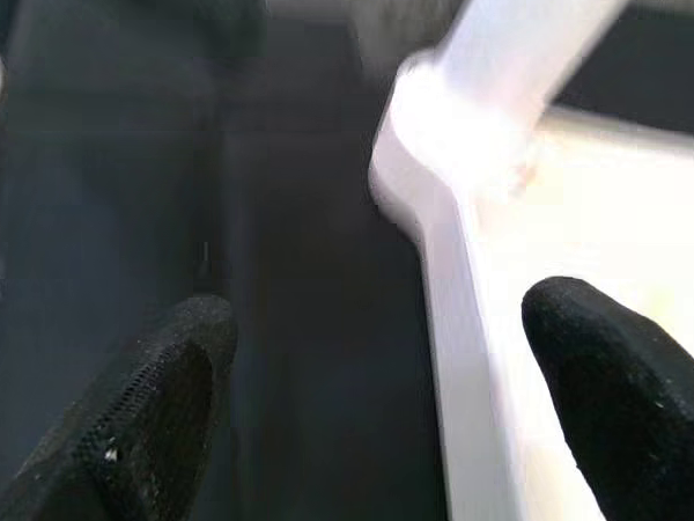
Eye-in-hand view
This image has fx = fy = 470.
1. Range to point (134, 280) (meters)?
0.200 meters, roughly.
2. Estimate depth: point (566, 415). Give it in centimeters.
About 8.1 centimeters.
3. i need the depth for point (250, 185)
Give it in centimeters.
About 23.1 centimeters from the camera.
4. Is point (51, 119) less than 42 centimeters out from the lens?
Yes.
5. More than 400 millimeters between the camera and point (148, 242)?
No.
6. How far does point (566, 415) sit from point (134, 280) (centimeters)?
The distance is about 17.7 centimeters.
